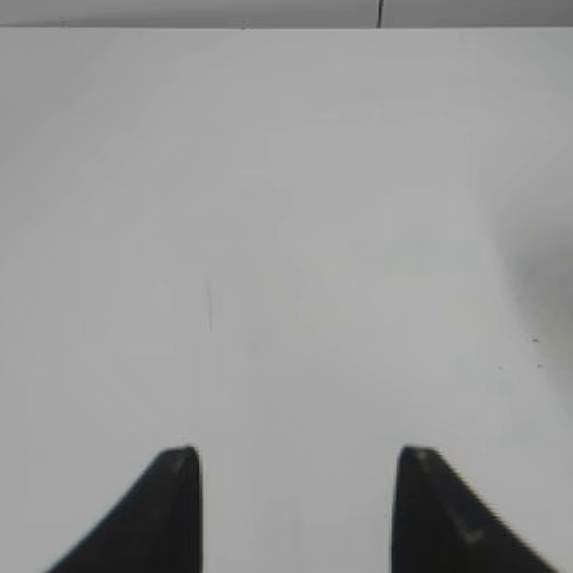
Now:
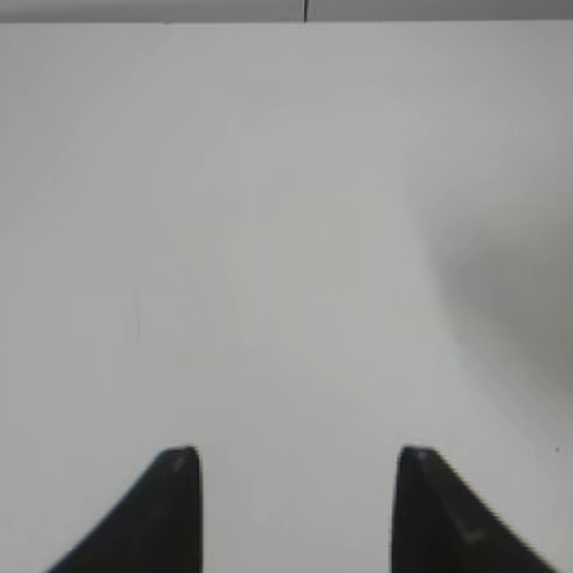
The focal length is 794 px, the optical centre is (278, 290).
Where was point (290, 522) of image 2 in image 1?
[358, 513]
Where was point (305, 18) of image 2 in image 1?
[378, 24]
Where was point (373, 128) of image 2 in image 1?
[446, 130]
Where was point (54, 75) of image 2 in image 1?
[133, 77]
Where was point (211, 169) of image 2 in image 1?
[283, 168]
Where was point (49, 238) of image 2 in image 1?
[126, 232]
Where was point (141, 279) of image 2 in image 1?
[214, 272]
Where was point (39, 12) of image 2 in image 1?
[120, 17]
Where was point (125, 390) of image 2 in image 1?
[197, 379]
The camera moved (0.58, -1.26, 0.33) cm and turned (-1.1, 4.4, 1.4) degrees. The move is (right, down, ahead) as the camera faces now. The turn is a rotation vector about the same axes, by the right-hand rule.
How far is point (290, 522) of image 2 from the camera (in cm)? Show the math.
In image 1: (358, 513)
Lens distortion: small
Corrected for the turn = (358, 513) rotated by (1.1, -4.4, -1.4) degrees = (302, 494)
Parallax in y = 494 − 522 = -28 px
Pixels from centre = 494 − 290 = 204 px
Depth = (focal length × move down − pixels from centre × move ahead) / parallax = (794 × (-1.26) − 204 × 0.33) / (-28) = (-1000.44 − 67.32) / (-28) = -1067.76 / (-28) = 38.1 cm
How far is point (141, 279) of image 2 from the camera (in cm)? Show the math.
In image 1: (214, 272)
Lens distortion: small
Corrected for the turn = (214, 272) rotated by (1.1, -4.4, -1.4) degrees = (151, 259)
Parallax in y = 259 − 279 = -20 px
Pixels from centre = 259 − 290 = -31 px
Depth = (focal length × move down − pixels from centre × move ahead) / parallax = (794 × (-1.26) − (-31) × 0.33) / (-20) = (-1000.44 − (-10.23)) / (-20) = -990.21 / (-20) = 49.5 cm
